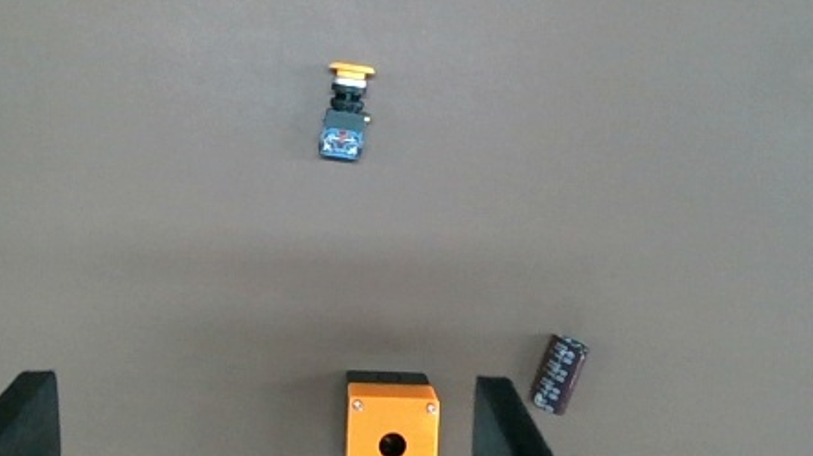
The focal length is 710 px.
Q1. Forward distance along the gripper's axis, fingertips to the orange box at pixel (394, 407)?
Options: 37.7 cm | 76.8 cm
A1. 37.7 cm

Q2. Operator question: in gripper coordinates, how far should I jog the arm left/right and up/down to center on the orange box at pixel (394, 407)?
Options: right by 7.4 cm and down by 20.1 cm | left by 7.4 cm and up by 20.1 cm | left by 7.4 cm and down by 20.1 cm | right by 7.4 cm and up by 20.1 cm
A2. right by 7.4 cm and down by 20.1 cm

